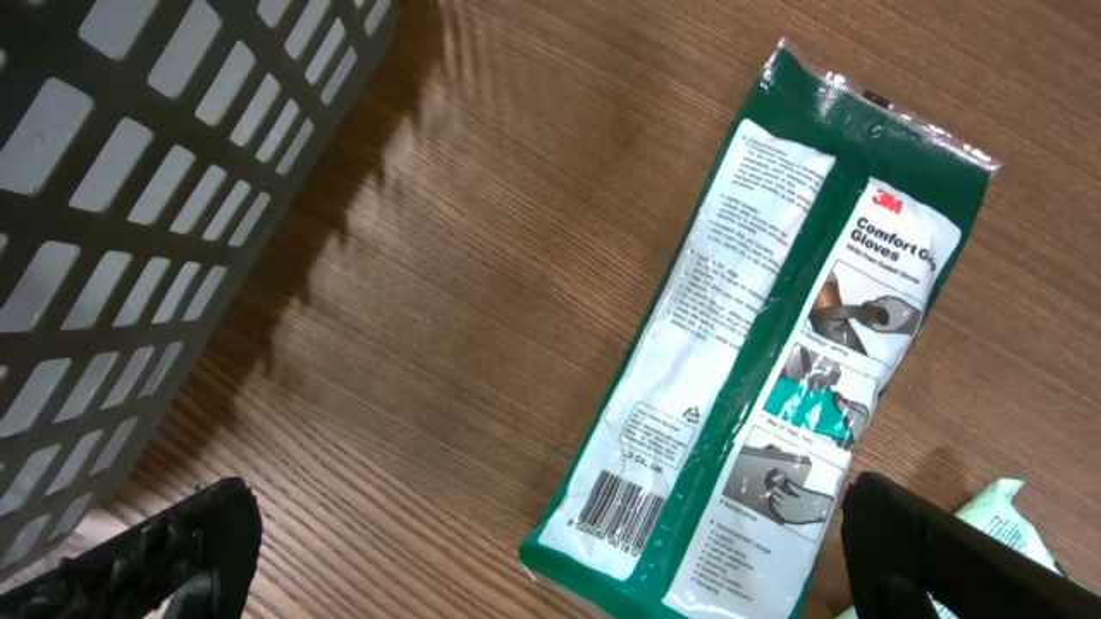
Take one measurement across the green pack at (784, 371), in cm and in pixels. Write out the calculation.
Actual size ≈ 12.2 cm
Opposite edges: (652, 305), (872, 415)
Apparent size = √((872 - 652)² + (415 - 305)²) = 246 px
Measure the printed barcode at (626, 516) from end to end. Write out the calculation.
Actual size ≈ 3.6 cm
Opposite edges: (588, 497), (653, 529)
Apparent size = √((653 - 588)² + (529 - 497)²) = 72 px
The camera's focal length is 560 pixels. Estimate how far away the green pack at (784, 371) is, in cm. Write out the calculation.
Distance = focal length × actual size / apparent size = 560 × 12.2 / 246 = 27.8 cm
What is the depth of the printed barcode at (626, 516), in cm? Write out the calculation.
Distance = focal length × actual size / apparent size = 560 × 3.6 / 72 = 28.0 cm
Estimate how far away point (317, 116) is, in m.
0.255
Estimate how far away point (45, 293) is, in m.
0.160
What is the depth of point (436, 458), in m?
0.284
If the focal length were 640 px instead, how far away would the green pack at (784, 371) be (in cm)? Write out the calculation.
Distance = focal length × actual size / apparent size = 640 × 12.2 / 246 = 31.7 cm
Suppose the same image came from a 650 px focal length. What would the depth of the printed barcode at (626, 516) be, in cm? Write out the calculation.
Distance = focal length × actual size / apparent size = 650 × 3.6 / 72 = 32.5 cm
